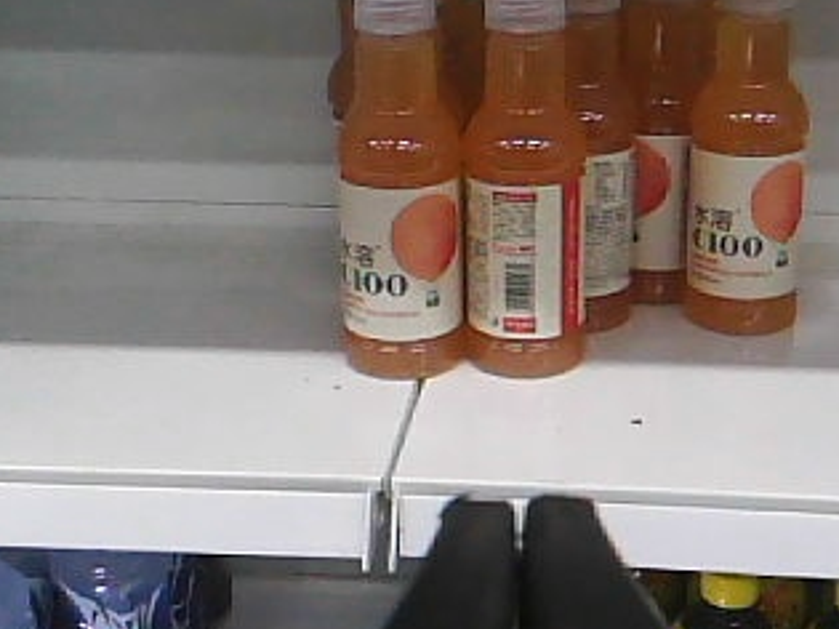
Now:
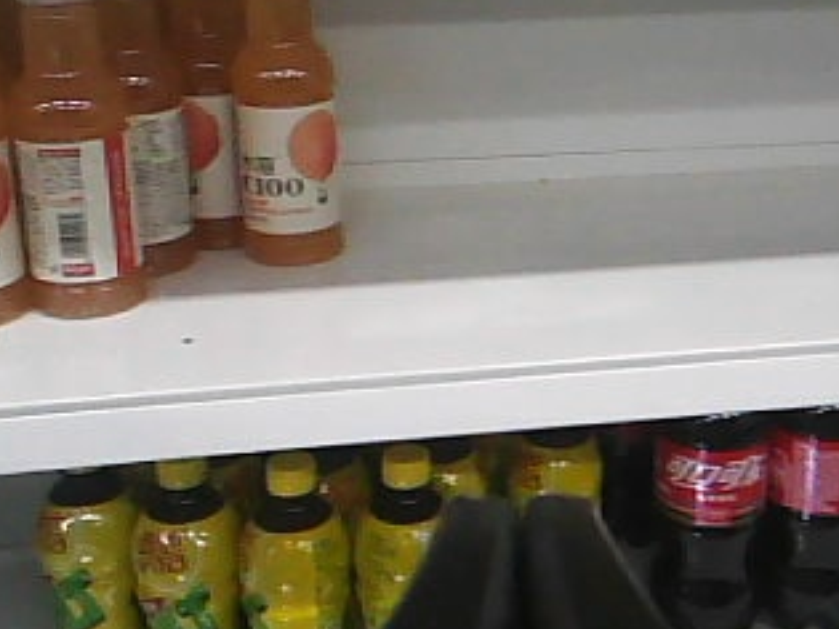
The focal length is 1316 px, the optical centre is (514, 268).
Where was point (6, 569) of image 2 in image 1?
[391, 603]
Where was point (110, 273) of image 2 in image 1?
[552, 331]
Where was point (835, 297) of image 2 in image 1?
out of view
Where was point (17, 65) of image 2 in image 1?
[475, 96]
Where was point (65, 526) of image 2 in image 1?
hidden
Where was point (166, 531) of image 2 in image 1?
hidden
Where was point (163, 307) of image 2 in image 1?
[599, 372]
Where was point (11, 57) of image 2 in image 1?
[470, 87]
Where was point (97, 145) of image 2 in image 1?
[554, 191]
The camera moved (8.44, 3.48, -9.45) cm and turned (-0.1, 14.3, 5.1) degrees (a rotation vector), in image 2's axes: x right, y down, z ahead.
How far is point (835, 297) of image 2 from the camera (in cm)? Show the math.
Match in image 1: out of view, so can't triangulate
Estimated depth: about 79.0 cm
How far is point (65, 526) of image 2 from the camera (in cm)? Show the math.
Match in image 1: hidden, so can't triangulate
Estimated depth: about 81.1 cm
